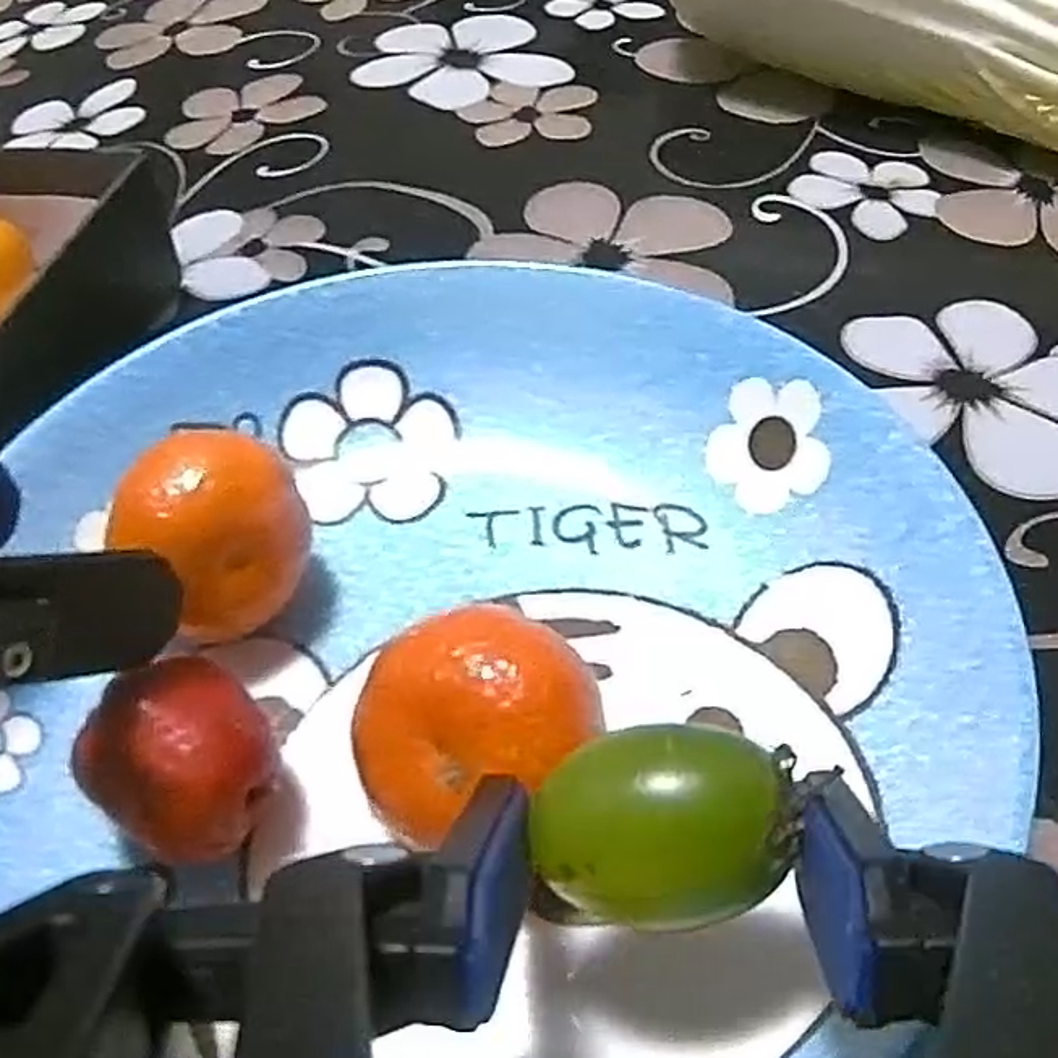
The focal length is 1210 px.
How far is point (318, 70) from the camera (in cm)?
39.0
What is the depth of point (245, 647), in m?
0.22
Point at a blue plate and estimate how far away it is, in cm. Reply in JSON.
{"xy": [682, 490], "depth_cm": 24.5}
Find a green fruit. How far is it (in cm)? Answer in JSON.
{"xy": [655, 827], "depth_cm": 13.2}
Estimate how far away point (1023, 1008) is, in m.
0.07
